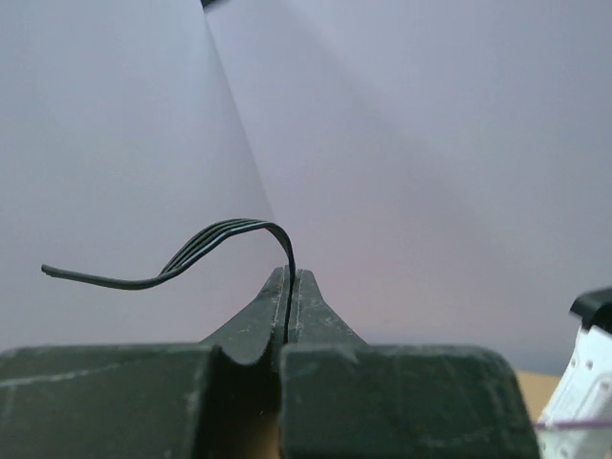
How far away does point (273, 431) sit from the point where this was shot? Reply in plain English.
Point (273, 431) has a depth from the camera of 6.9cm.

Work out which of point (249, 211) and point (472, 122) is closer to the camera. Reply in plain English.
Of point (249, 211) and point (472, 122), nearest the camera position is point (472, 122).

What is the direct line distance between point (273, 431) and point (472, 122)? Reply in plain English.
Measured point to point, point (273, 431) and point (472, 122) are 74.5cm apart.

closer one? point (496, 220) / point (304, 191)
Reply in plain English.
Between point (496, 220) and point (304, 191), the one that comes first in depth is point (496, 220).

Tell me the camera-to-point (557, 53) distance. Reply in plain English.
From where the picture was taken, point (557, 53) is about 59.4cm away.

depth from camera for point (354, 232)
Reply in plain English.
Point (354, 232) has a depth from the camera of 93.4cm.

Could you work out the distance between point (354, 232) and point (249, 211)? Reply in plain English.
The estimated distance from point (249, 211) to point (354, 232) is 27.3cm.

